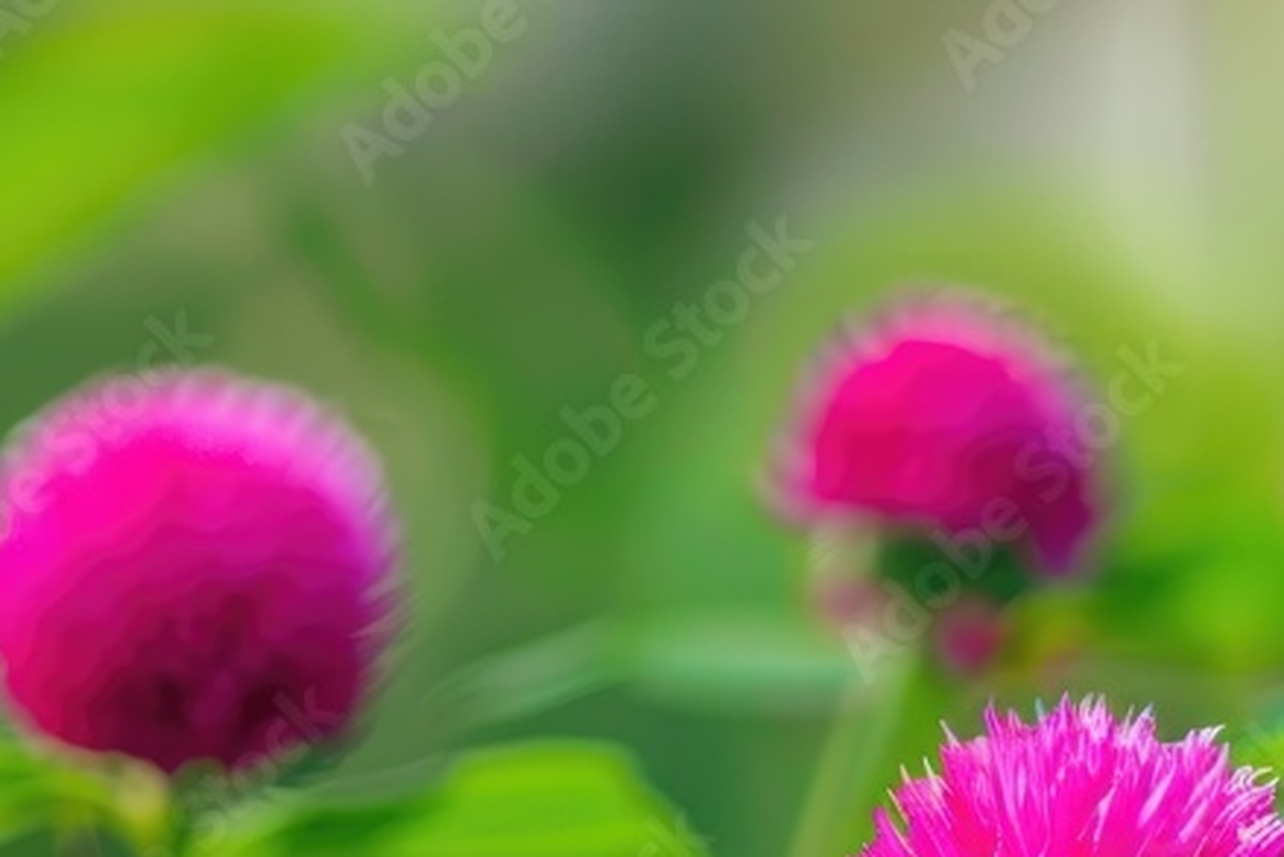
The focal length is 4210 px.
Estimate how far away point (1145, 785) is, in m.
0.185
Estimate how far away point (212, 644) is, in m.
0.242
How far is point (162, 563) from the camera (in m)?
0.242
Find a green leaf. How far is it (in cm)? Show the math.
Location: (457, 829)
Opposite edges: (194, 852), (674, 811)
Size in pixels = sqrt((674 - 194)**2 + (852 - 811)**2) = 482 px
True size ~ 2.9 cm
Distance = focal length * true size / size in pixels = 4210 * 2.9 / 482 = 25.3 cm
